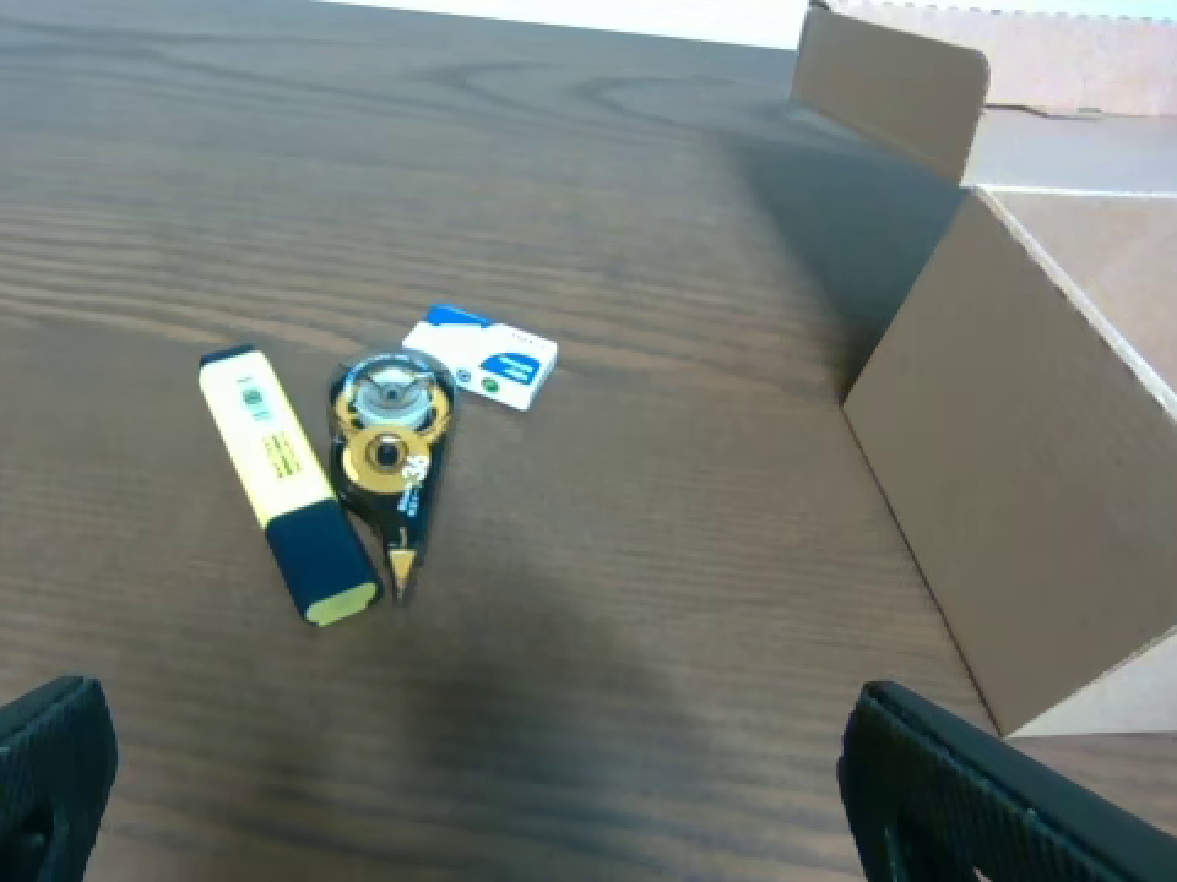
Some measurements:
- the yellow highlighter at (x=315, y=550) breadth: 0.023 metres
